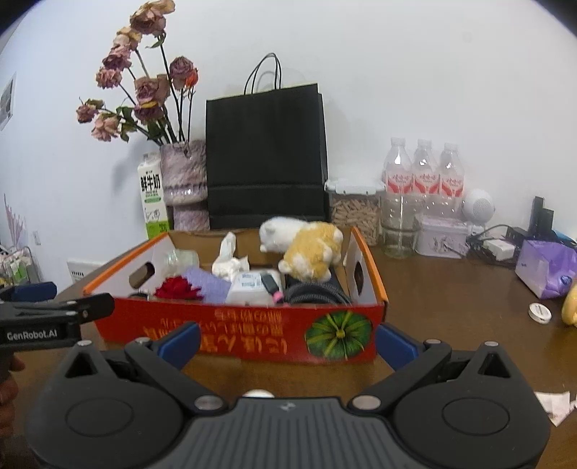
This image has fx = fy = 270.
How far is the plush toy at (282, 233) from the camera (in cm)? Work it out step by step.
Actual size ~ 5.1 cm
Edge pixels: (282, 253), (283, 217)
Apparent size = sqrt((283 - 282)**2 + (253 - 217)**2) = 36 px
Depth = focal length * actual size / apparent size = 270 * 5.1 / 36 = 38.2 cm
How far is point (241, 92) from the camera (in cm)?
56.3
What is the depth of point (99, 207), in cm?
82.2
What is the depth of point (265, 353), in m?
0.243
